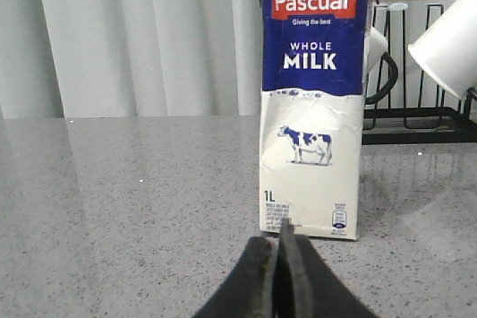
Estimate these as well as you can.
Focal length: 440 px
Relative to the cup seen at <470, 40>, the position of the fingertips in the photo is lower.
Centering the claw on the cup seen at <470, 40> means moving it 213 millimetres right and 31 millimetres up.
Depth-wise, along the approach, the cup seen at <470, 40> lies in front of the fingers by 389 millimetres.
